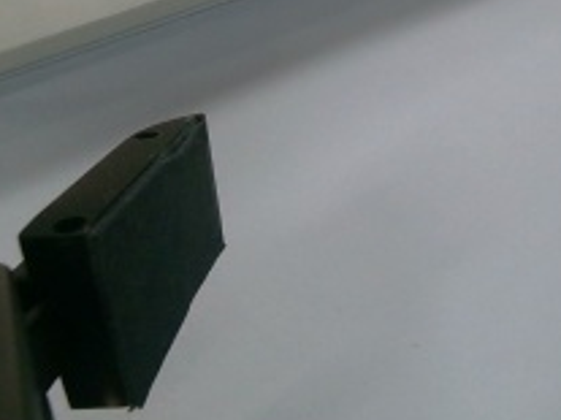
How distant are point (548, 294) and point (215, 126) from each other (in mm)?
133

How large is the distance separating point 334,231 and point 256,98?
0.062m

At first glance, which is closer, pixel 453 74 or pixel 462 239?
pixel 462 239

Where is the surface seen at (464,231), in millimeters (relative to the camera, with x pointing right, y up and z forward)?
(66, -8, 203)

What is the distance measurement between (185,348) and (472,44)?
0.568 ft

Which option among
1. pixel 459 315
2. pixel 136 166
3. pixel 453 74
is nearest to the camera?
pixel 136 166

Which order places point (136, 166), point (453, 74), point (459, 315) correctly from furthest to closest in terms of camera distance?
point (453, 74), point (459, 315), point (136, 166)

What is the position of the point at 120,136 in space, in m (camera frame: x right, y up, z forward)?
(-0.053, 0.026, 0.214)

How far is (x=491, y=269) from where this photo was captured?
0.197 metres

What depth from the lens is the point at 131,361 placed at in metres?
0.084

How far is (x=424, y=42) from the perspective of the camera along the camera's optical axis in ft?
0.811

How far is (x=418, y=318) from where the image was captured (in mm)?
187

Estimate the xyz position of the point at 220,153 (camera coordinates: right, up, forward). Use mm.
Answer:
(-20, 20, 214)

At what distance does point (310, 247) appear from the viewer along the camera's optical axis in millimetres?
198

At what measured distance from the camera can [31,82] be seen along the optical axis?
22.4 cm

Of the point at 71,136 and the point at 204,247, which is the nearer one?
the point at 204,247

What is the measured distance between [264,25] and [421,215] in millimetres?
105

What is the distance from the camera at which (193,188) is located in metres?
0.102

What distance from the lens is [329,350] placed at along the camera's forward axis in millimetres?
182

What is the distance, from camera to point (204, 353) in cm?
18.0
